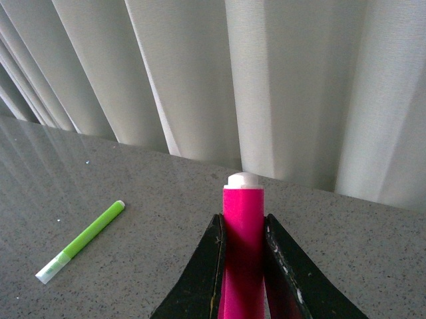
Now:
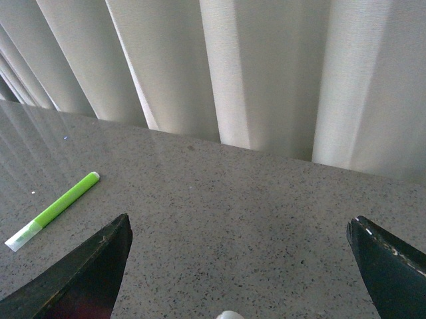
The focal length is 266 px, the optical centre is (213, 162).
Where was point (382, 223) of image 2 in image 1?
[418, 263]
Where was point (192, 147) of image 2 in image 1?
[215, 175]
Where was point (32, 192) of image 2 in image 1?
[58, 220]
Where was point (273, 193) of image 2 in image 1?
[301, 226]
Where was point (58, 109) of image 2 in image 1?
[79, 132]
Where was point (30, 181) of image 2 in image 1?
[56, 208]
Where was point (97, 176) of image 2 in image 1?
[122, 204]
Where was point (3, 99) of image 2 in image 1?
[24, 119]
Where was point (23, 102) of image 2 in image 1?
[44, 123]
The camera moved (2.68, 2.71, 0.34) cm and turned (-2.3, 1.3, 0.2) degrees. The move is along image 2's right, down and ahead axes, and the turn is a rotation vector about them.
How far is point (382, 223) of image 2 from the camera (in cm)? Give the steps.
Same point in image 1: (418, 263)
Lens distortion: small
With the camera's turn undone = (418, 263) rotated by (2.3, -1.3, -0.2) degrees = (406, 249)
Parallax in y = 249 - 223 = 26 px
Pixels from centre = 249 - 162 = 87 px
Depth = (focal length * move down - pixels from centre * move ahead) / parallax = (266 * 2.71 - 87 * 0.34) / 26 = (720.86 - 29.58) / 26 = 691.28 / 26 = 26.6 cm
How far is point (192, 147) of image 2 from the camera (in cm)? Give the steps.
Same point in image 1: (215, 175)
Lens distortion: small
With the camera's turn undone = (215, 175) rotated by (2.3, -1.3, -0.2) degrees = (209, 164)
Parallax in x = 209 - 192 = 17 px
Pixels from centre = 209 - 213 = -4 px
Depth = (focal length * move right - pixels from centre * move ahead) / parallax = (266 * 2.68 - (-4) * 0.34) / 17 = (712.88 - (-1.36)) / 17 = 714.24 / 17 = 42.0 cm
